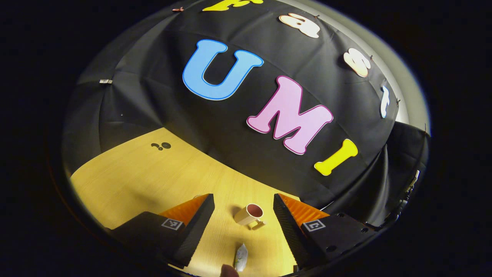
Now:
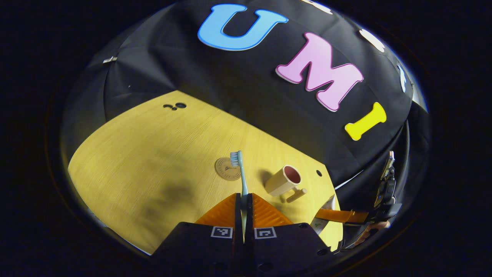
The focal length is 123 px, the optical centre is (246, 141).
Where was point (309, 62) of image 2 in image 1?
[278, 111]
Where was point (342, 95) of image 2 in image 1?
[309, 139]
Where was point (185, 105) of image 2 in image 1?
[170, 145]
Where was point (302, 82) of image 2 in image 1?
[270, 132]
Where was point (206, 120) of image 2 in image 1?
[187, 161]
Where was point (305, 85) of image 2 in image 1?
[273, 134]
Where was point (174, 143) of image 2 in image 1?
[160, 182]
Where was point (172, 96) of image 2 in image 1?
[159, 134]
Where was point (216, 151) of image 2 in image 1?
[193, 191]
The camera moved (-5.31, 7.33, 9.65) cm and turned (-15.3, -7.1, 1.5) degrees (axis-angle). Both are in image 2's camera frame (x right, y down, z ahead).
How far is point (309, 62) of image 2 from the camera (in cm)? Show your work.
Match in image 1: (278, 111)
Lens distortion: too large to triangulate
Estimated depth ~ 33.7 cm
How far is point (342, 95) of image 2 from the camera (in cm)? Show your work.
Match in image 1: (309, 139)
Lens distortion: too large to triangulate
Estimated depth ~ 39.2 cm
